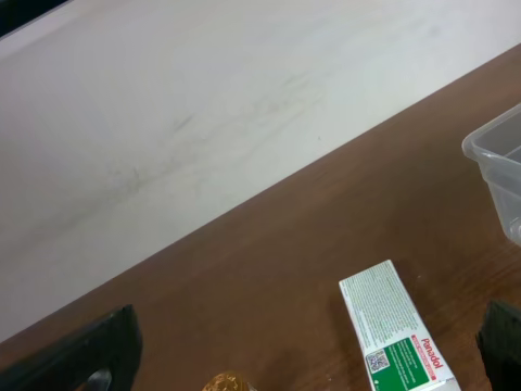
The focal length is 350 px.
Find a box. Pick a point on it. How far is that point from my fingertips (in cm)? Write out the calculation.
Where the fingertips would meet: pixel (310, 321), depth: about 9.5 cm
Box: pixel (405, 362), depth: about 23.0 cm
Ahead = object depth - fingertip depth = 23.0 - 9.5 = 13.5 cm
Right of the fingertips: about 6.1 cm
Down from the fingertips: about 7.5 cm
Distance = sqrt(ahead^2 + right^2 + down^2) = sqrt(13.5^2 + 6.1^2 + 7.5^2) = 16.6 cm
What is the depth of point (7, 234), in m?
0.566
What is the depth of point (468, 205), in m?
0.365
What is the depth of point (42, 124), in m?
0.521
